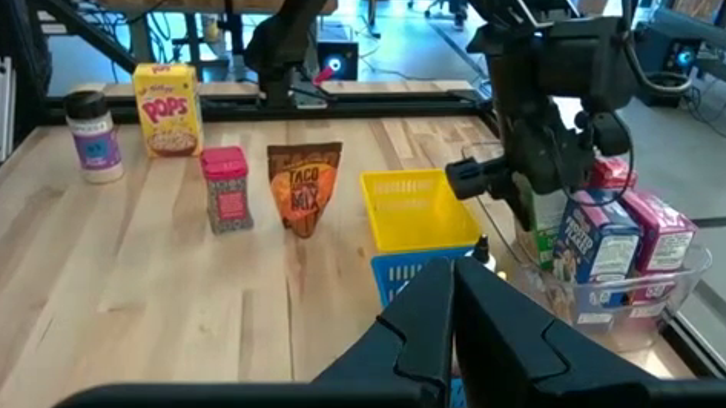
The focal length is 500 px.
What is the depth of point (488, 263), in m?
0.49
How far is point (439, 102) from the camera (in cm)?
92.6
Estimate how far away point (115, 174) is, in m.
0.65
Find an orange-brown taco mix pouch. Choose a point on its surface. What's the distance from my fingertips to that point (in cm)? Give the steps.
Where the fingertips would meet: pixel (463, 286), depth ≈ 10.9 cm
Orange-brown taco mix pouch: pixel (303, 164), depth ≈ 54.6 cm
Forward = object depth - fingertip depth = 54.6 - 10.9 = 43.7 cm
Right of the fingertips ≈ -13.2 cm
Down from the fingertips ≈ -5.8 cm
Distance = sqrt(forward^2 + right^2 + down^2) = sqrt(43.7^2 + (-13.2)^2 + (-5.8)^2) = 46.0 cm
